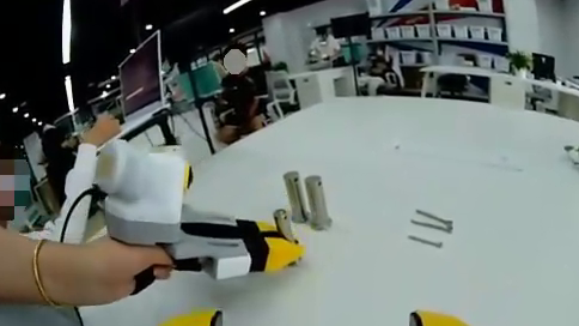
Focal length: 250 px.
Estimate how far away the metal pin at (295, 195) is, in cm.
32.7
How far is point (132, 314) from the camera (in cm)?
23.1
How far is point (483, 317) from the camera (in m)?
0.159
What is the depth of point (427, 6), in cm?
348.1
